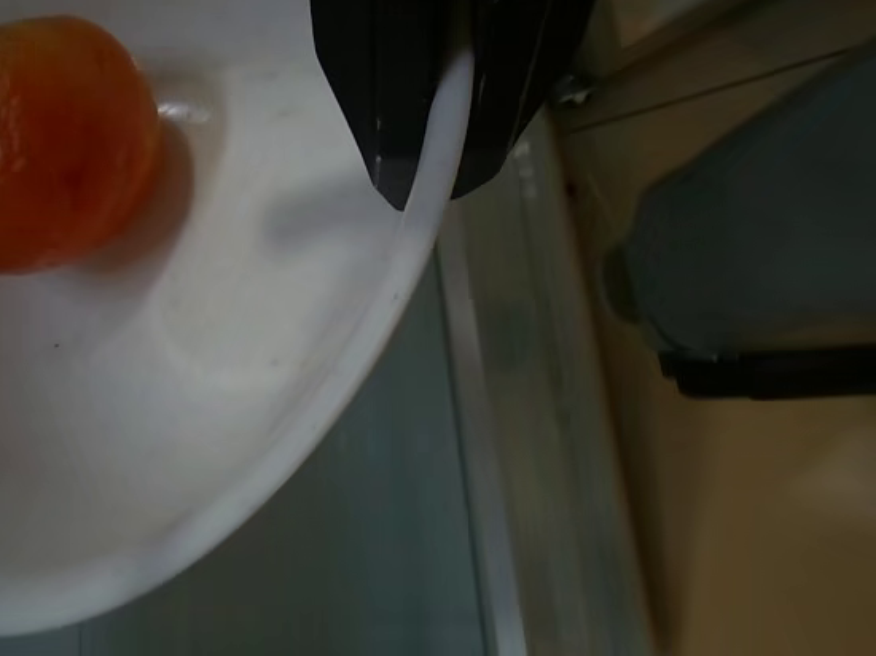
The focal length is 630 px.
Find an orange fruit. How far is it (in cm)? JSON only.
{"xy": [0, 145], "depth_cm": 11.6}
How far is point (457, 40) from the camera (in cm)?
7.0
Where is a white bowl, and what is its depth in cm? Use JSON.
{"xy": [175, 417], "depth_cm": 13.2}
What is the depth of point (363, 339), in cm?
7.6
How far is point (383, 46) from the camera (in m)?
0.067
